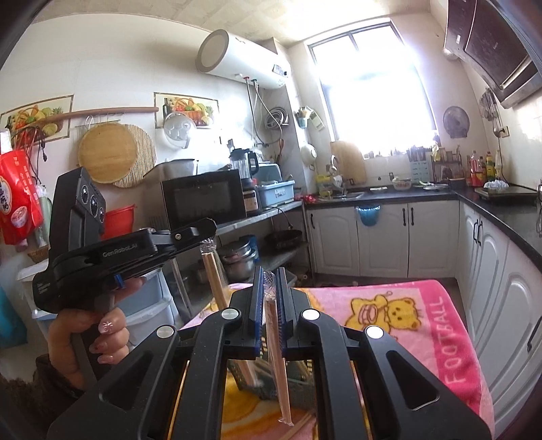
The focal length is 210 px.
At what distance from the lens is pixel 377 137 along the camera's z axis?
1.75m

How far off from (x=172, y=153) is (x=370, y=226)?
1.48 m

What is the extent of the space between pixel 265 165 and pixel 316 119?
89.0 cm

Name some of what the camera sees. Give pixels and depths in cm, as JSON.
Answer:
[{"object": "dark basket", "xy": [298, 389], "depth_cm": 23.5}]

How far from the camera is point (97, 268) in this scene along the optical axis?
98 mm

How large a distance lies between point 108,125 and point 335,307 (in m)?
1.41

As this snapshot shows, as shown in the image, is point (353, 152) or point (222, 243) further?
point (353, 152)

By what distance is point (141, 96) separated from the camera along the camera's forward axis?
39.09 inches

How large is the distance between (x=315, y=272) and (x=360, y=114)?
1.66 meters

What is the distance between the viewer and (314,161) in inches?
81.92

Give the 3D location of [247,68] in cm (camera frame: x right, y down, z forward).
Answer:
(-17.9, -125.4, 134.6)

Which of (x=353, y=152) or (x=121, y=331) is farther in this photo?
(x=353, y=152)

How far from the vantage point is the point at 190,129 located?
4.004ft

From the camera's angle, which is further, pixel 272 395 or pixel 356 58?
pixel 356 58

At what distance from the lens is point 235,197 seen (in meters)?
1.01

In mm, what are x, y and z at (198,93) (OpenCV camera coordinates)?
(-557, -1025, 1347)

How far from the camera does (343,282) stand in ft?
5.37

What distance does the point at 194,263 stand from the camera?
4.176 ft
